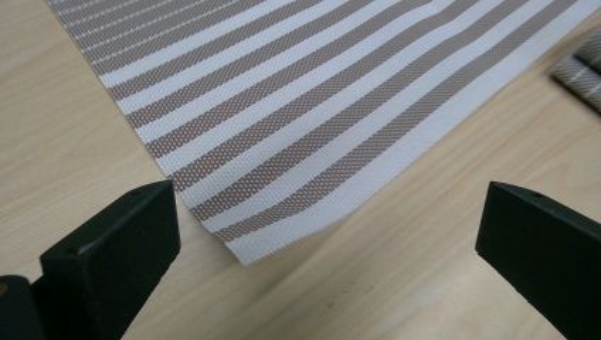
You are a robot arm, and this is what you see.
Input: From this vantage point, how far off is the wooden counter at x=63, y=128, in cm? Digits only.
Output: 16.2
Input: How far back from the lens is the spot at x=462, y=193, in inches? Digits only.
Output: 6.4
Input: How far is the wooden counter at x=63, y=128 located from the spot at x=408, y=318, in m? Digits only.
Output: 0.197
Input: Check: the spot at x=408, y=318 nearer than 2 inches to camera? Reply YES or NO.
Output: NO
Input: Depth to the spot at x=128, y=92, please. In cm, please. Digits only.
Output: 17.4
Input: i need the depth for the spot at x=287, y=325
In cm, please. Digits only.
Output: 13.1
